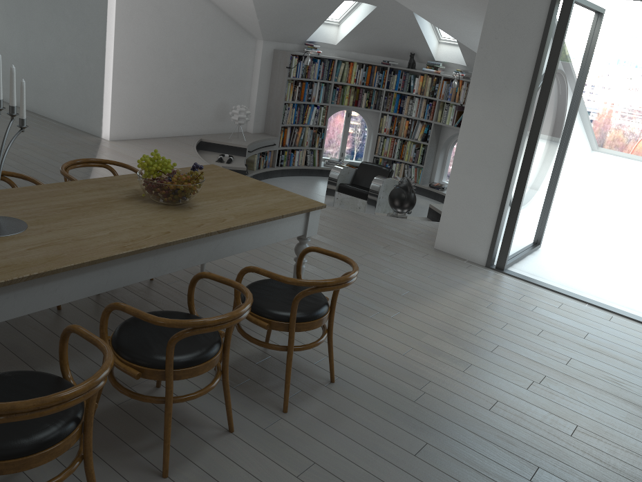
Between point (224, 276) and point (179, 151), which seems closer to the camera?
point (224, 276)

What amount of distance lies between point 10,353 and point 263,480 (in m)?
1.55

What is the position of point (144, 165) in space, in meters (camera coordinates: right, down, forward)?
(-0.94, -0.40, 3.23)

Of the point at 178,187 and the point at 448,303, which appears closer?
the point at 178,187

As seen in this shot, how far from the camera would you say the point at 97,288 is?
2632 mm

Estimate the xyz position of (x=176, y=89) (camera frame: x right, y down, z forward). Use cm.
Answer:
(-204, -214, 857)

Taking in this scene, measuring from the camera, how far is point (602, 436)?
10.9 feet

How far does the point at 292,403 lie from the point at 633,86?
20.6 metres

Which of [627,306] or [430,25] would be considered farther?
[430,25]

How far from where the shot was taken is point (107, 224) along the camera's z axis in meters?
2.92

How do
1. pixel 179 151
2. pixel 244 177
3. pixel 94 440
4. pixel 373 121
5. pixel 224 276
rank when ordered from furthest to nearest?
pixel 373 121
pixel 179 151
pixel 224 276
pixel 244 177
pixel 94 440

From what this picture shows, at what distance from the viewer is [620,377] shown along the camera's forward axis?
3.96 metres

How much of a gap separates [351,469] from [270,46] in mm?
8046

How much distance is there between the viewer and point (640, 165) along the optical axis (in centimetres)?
818

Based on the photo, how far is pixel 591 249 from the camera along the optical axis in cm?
659

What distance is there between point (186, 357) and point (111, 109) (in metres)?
6.14

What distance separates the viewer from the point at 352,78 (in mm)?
10326

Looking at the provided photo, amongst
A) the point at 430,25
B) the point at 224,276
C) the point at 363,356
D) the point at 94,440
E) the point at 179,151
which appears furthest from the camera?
the point at 430,25

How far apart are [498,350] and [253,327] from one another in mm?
1607

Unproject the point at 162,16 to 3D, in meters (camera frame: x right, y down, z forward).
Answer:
(-2.10, -2.96, 7.98)

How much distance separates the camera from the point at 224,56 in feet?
29.8

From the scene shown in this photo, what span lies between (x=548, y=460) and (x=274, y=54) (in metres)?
8.03

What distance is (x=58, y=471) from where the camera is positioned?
8.19 feet
